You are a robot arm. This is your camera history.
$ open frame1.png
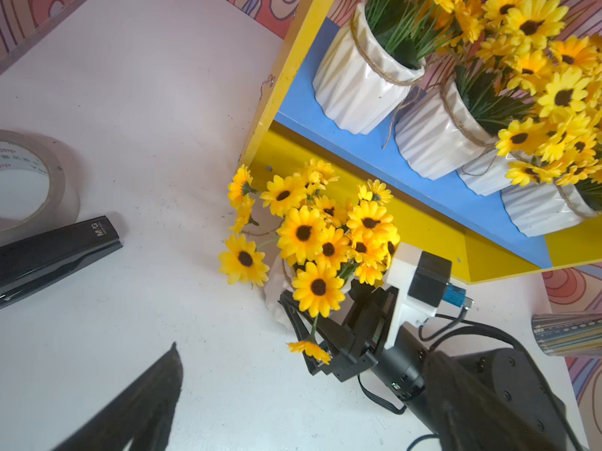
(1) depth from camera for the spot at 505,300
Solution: 56.4 cm.
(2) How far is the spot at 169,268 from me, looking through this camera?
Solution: 28.4 cm.
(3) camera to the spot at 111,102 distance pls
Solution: 31.5 cm.
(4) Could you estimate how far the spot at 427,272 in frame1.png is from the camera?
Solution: 20.0 cm.
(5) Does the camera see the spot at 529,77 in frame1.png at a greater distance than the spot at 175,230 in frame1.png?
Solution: No.
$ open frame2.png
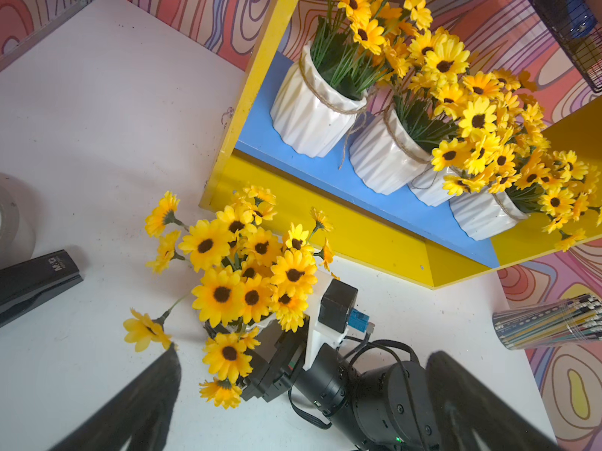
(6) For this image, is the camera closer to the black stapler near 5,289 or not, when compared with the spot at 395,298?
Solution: Yes.
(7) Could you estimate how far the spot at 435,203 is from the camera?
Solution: 40.6 cm.
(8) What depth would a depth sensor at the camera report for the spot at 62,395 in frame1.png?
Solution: 21.7 cm.
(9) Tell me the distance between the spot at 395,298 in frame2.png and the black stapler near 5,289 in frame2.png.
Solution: 51.2 cm.
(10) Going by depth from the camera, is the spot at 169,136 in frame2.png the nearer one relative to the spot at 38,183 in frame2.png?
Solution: No.
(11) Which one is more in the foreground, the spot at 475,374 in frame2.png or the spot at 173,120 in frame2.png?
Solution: The spot at 173,120 in frame2.png.
